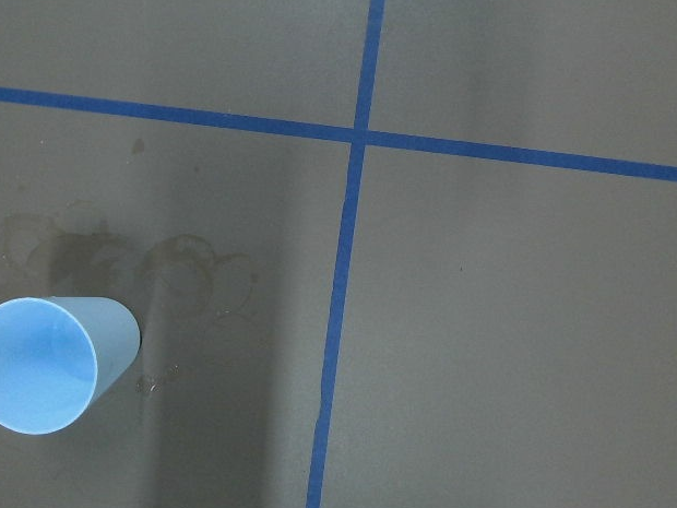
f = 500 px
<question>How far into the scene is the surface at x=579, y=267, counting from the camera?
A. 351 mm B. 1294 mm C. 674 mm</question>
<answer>A</answer>
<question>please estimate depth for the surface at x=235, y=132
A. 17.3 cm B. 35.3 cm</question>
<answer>B</answer>
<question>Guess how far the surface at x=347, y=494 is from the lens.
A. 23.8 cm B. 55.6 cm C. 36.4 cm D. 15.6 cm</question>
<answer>C</answer>
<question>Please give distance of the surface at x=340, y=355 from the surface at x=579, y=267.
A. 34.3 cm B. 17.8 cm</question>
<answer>B</answer>
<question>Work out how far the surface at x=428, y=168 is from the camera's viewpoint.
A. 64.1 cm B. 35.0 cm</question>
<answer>B</answer>
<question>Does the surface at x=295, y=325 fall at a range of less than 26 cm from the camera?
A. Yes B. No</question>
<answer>B</answer>
